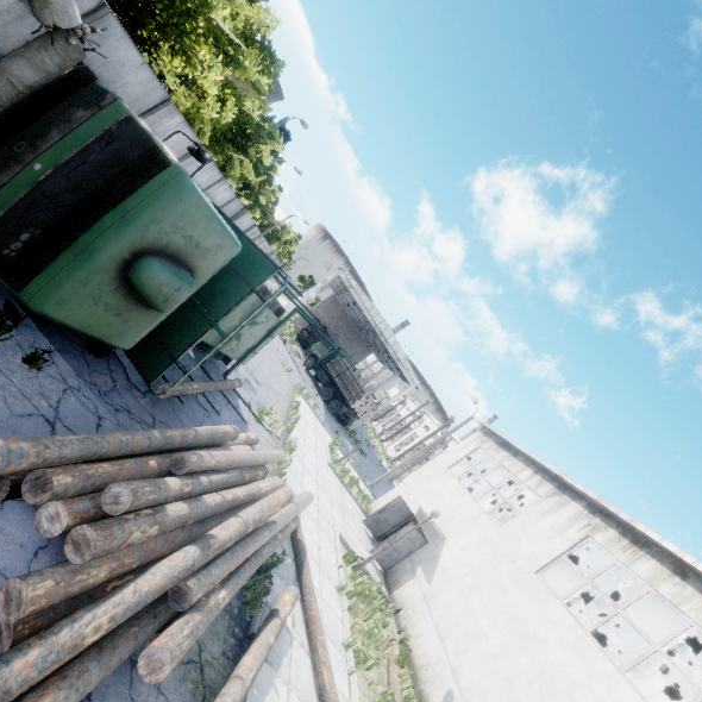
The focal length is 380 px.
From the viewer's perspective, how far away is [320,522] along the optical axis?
41.1 feet

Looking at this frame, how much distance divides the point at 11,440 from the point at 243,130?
1837cm

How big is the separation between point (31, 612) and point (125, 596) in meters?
0.80

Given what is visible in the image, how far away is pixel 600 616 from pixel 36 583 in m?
30.7

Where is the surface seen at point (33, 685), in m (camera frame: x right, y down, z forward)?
(-2.52, 2.67, 3.00)

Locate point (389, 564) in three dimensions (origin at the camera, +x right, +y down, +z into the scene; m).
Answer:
(1.62, 8.91, 15.60)

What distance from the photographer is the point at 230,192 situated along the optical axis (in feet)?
54.5

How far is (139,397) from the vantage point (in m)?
7.43

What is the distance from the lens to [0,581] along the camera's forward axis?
346 cm

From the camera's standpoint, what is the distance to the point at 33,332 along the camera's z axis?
5.92 m

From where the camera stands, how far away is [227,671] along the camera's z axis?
5.14 meters

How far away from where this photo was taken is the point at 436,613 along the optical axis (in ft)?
41.0

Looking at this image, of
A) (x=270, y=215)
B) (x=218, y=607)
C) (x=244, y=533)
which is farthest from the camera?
(x=270, y=215)

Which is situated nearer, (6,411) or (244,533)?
(6,411)

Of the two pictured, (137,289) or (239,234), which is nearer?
(137,289)

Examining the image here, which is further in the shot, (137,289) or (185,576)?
(137,289)

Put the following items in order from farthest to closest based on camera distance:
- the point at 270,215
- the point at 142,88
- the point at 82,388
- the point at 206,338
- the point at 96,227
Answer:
the point at 270,215 > the point at 206,338 > the point at 142,88 > the point at 82,388 > the point at 96,227

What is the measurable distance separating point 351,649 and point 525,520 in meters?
8.35

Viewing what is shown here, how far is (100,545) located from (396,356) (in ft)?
112

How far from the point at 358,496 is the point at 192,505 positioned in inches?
649

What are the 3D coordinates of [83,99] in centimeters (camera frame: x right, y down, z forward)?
(-370, -348, 544)

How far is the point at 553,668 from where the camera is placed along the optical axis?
9213 millimetres

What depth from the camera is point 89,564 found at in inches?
142
